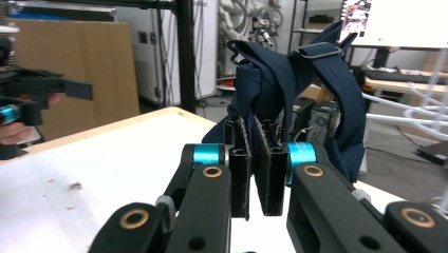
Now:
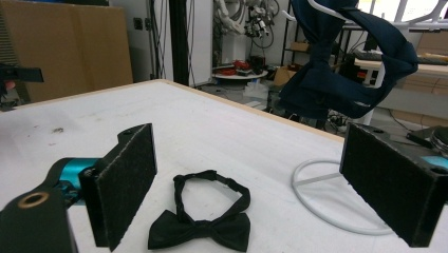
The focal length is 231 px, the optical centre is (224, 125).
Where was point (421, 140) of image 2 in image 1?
[431, 157]
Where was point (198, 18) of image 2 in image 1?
[202, 31]
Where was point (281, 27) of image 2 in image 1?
[285, 38]
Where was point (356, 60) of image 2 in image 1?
[366, 79]
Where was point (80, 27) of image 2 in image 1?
[86, 44]
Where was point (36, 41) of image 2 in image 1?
[42, 59]
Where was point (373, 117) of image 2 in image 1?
[380, 131]
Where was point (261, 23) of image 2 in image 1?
[265, 35]
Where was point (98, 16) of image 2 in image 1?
[104, 32]
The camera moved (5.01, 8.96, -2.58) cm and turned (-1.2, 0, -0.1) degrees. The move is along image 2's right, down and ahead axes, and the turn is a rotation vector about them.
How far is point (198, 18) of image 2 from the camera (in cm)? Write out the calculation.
Match in image 1: (202, 31)
Lens distortion: small
With the camera's turn undone = (202, 31) rotated by (1.2, 0, 0.1) degrees = (202, 25)
Parallax in y = 25 - 18 = 7 px, too small to triangulate
Estimated depth: about 235.3 cm
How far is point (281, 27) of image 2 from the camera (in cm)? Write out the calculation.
Match in image 1: (285, 38)
Lens distortion: small
With the camera's turn undone = (285, 38) rotated by (1.2, 0, 0.1) degrees = (286, 33)
Parallax in y = 33 - 27 = 6 px, too small to triangulate
Estimated depth: about 325.9 cm
